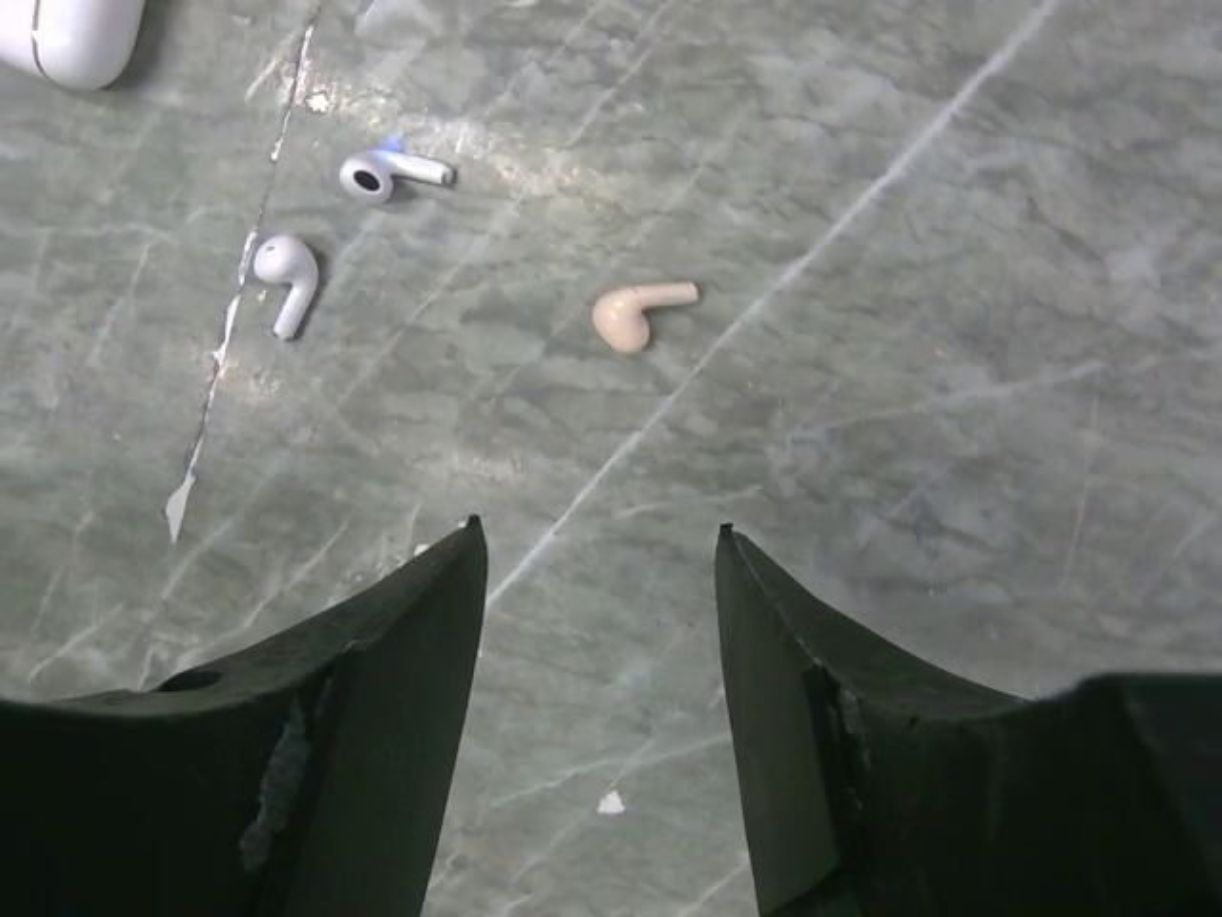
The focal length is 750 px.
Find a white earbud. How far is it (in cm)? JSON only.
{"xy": [281, 258], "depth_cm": 22.2}
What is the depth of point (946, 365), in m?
0.222
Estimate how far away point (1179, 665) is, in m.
0.231
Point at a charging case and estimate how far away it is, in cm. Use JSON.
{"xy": [73, 42], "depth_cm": 20.9}
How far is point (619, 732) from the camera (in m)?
0.251
